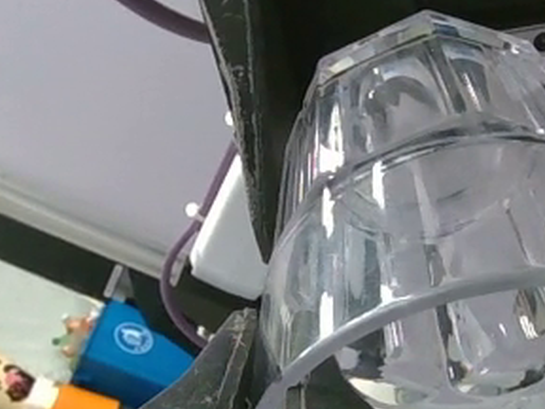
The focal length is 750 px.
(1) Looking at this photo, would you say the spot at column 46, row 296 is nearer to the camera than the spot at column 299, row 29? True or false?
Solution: false
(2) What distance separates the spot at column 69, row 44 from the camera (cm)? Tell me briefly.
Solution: The camera is 77.2 centimeters from the spot at column 69, row 44.
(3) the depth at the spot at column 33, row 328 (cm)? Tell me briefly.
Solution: Somewhere near 308.7 centimeters.
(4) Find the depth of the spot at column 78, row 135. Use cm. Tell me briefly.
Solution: About 83.9 centimeters.
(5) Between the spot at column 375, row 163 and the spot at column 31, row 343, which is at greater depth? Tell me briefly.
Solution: The spot at column 31, row 343 is the more distant one.
